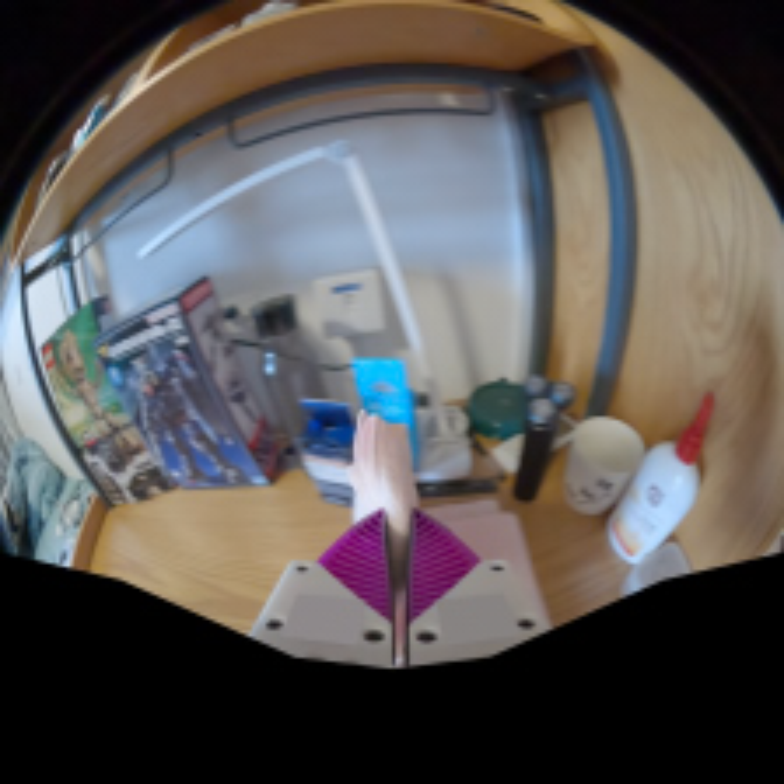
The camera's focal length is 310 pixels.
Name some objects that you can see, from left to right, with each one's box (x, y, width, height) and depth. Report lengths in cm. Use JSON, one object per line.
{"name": "model kit box", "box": [94, 280, 182, 206], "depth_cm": 29.4}
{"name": "white desk lamp", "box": [136, 140, 336, 340], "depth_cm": 40.9}
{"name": "green round container", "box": [466, 378, 59, 63], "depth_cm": 44.9}
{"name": "black cylinder", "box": [514, 399, 42, 101], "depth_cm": 27.5}
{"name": "white paper cup", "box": [564, 416, 80, 98], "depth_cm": 30.8}

